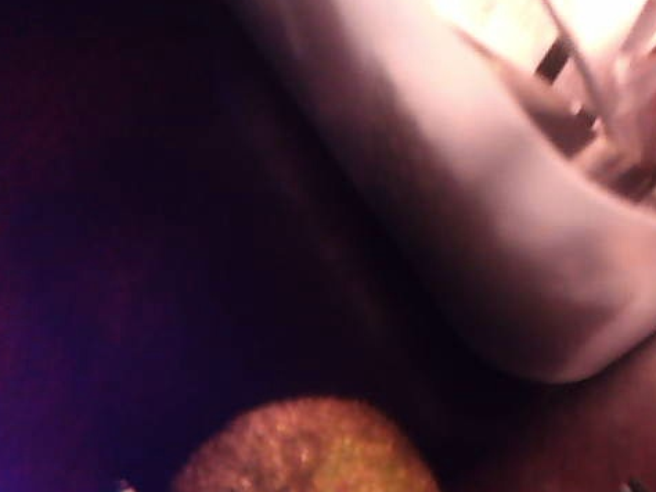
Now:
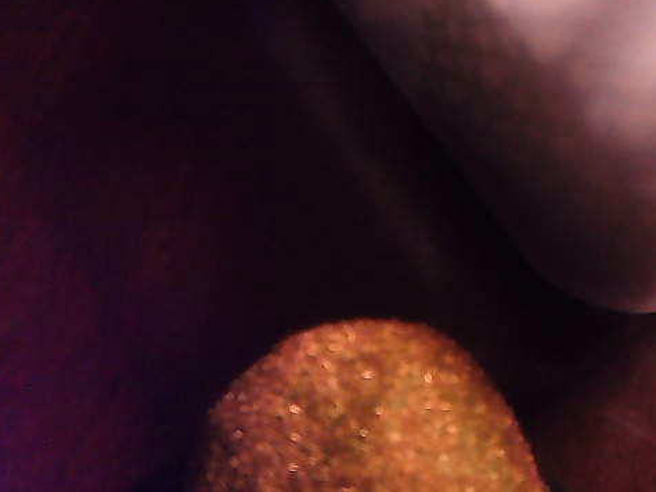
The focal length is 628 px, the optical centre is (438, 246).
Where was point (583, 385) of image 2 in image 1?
[504, 447]
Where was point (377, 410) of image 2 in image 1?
[313, 481]
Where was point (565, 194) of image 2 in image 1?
[485, 285]
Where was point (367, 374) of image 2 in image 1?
[306, 450]
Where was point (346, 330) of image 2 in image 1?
[289, 410]
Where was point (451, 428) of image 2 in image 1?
out of view
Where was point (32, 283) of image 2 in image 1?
[10, 352]
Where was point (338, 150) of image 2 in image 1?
[295, 232]
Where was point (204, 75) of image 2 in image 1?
[176, 162]
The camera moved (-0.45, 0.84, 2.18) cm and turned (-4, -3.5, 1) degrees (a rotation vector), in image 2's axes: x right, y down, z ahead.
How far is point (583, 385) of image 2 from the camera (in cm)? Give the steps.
Match in image 1: (504, 447)
Lens distortion: small
With the camera's turn undone = (504, 447) rotated by (4, 3.5, -1) degrees = (545, 400)
Parallax in x = 545 - 583 = -38 px
Pixels from centre = 545 - 438 = 107 px
Depth = (focal length × move right - pixels from centre × move ahead) / parallax = (628 × (-0.45) - 107 × 2.18) / (-38) = (-282.6 - 233.26) / (-38) = -515.86 / (-38) = 13.6 cm
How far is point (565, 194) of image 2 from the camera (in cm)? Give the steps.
Match in image 1: (485, 285)
Lens distortion: small
With the camera's turn undone = (485, 285) rotated by (4, 3.5, -1) degrees = (524, 240)
Parallax in y = 240 - 194 = 46 px
Pixels from centre = 240 - 246 = -6 px
Depth = (focal length × move down - pixels from centre × move ahead) / parallax = (628 × 0.84 - (-6) × 2.18) / 46 = (527.52 - (-13.08)) / 46 = 540.6 / 46 = 11.8 cm
